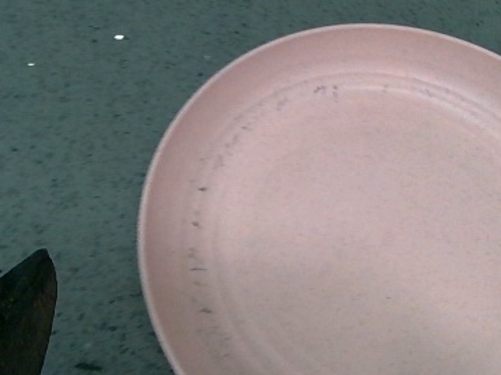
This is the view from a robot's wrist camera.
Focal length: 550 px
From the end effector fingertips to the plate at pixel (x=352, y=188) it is 17 cm.
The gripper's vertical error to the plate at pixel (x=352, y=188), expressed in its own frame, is 7 cm down.
